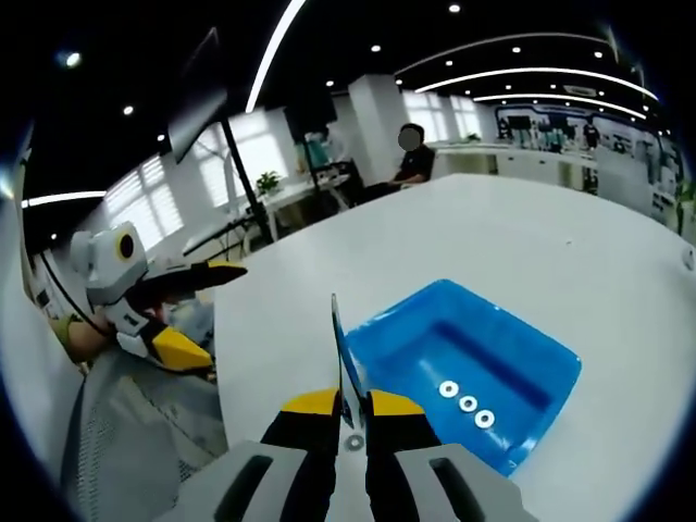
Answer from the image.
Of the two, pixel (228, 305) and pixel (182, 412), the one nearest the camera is pixel (182, 412).
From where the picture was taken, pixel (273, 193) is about 270.1 centimetres away.
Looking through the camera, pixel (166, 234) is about 294.3 centimetres away.
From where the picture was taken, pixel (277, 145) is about 338.5 centimetres away.
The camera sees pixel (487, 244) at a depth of 36.2 centimetres.
